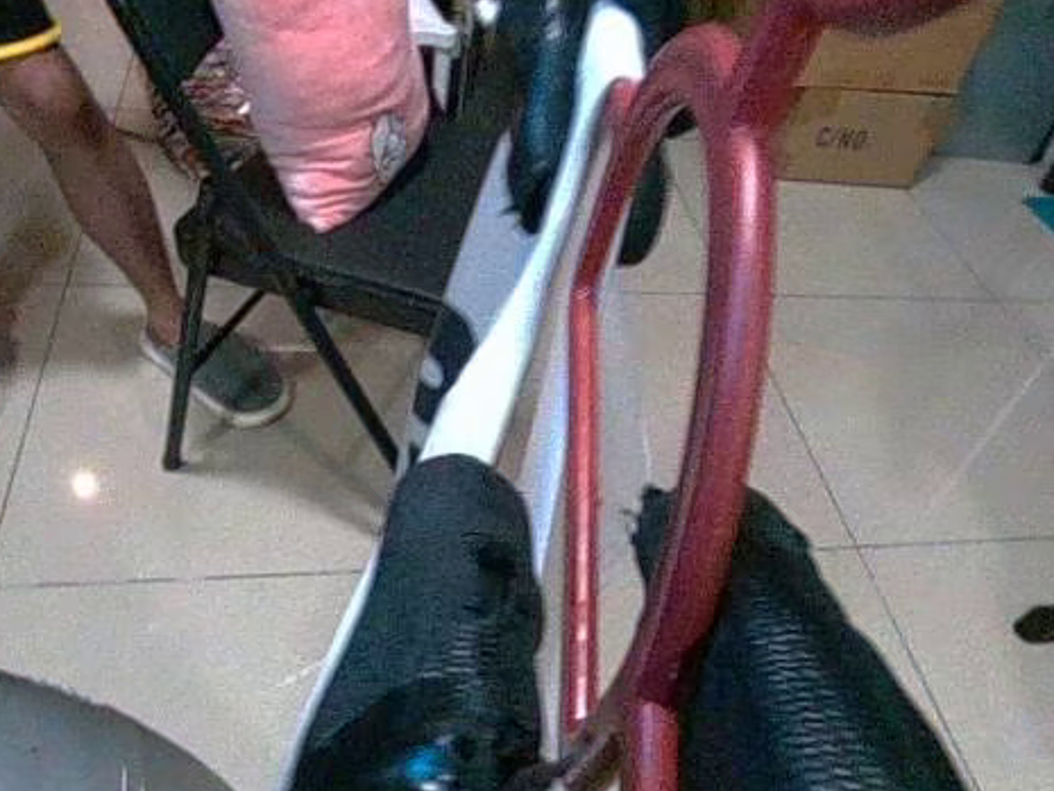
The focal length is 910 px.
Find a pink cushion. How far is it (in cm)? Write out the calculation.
Location: (311, 7)
Endpoints: (235, 65), (407, 6)
Span in pixels = √((407 - 235)² + (65 - 6)²) = 182 px
Physical span ≈ 18.3 cm
Distance from the camera = focal length × physical span / span in pixels = 910 × 18.3 / 182 = 91.5 cm
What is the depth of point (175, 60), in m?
0.808
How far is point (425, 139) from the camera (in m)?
1.089
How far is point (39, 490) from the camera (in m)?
1.123
